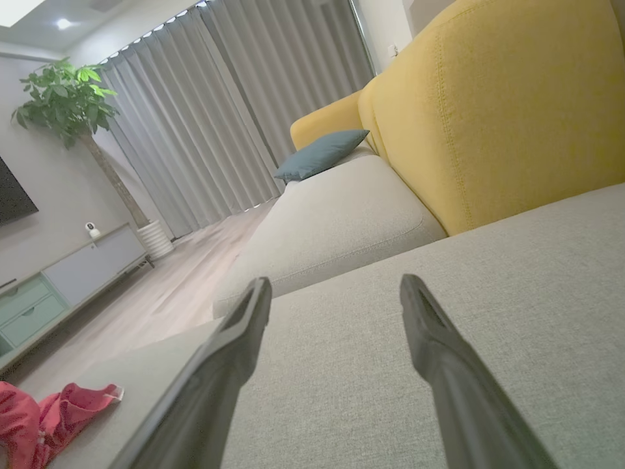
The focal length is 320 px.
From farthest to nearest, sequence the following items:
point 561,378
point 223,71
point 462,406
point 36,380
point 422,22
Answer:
point 223,71 → point 36,380 → point 422,22 → point 561,378 → point 462,406

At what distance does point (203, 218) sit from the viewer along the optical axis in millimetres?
4196

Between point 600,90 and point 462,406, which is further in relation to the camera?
point 600,90

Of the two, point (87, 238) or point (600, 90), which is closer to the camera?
point (600, 90)

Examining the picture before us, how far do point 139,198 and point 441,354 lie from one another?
4402mm

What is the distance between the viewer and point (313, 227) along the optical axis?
819mm

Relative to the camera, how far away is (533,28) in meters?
0.453

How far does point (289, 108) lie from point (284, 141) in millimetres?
348

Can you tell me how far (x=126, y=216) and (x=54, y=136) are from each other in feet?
3.100

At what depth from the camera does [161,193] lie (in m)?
4.143

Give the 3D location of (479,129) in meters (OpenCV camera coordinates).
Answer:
(0.266, -0.166, 0.507)

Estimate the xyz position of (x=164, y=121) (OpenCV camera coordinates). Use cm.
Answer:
(-168.8, -128.4, 385.5)

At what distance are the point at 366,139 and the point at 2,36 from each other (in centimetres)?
341.8

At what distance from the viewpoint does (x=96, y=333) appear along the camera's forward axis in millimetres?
2092

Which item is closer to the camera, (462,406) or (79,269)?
(462,406)

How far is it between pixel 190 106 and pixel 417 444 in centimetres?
415.2

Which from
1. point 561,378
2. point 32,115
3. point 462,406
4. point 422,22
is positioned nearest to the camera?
point 462,406

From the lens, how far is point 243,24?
136.17 inches

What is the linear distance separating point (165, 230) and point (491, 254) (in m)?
4.421

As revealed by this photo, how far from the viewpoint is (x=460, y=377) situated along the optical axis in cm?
6.7

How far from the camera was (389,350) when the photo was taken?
286 millimetres

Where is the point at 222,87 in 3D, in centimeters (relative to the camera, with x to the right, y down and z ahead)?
(-97.5, -159.0, 366.7)

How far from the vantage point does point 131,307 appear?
2266mm
